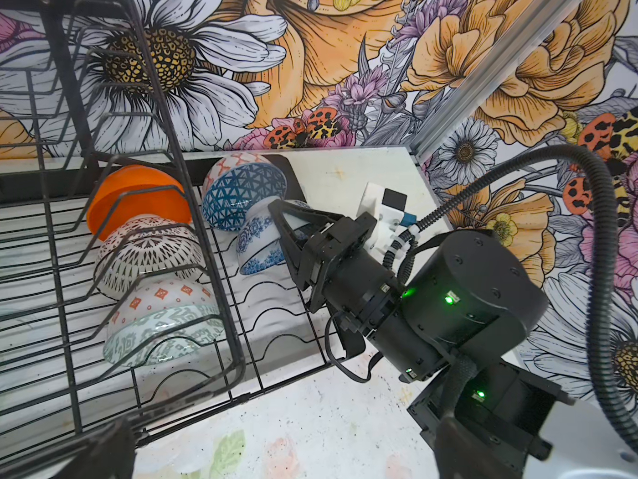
Where would you grab the dish rack at pixel x=3, y=390, its left or right side, to pull it out toward the nearest side edge of the image?
Answer:
left
To slide the dish rack at pixel x=3, y=390 away from the centre of the photo, which side of it should you push on, left or right?
Answer:
right
